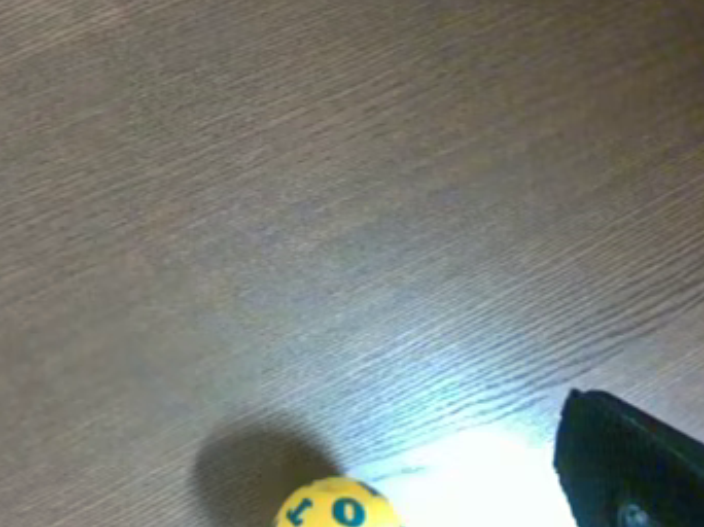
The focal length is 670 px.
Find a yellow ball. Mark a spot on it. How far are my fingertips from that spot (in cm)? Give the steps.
Where the fingertips would meet: at (254, 420), depth ≈ 9.5 cm
Yellow ball: at (336, 515), depth ≈ 28.4 cm
Forward = object depth − fingertip depth = 28.4 − 9.5 = 18.9 cm
Right of the fingertips ≈ 3.5 cm
Down from the fingertips ≈ 11.1 cm
Total distance = √(forward² + right² + down²) = √(18.9² + 3.5² + 11.1²) = 22.2 cm
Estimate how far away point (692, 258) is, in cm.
39.9
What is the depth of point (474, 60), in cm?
37.3
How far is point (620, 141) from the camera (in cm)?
39.2
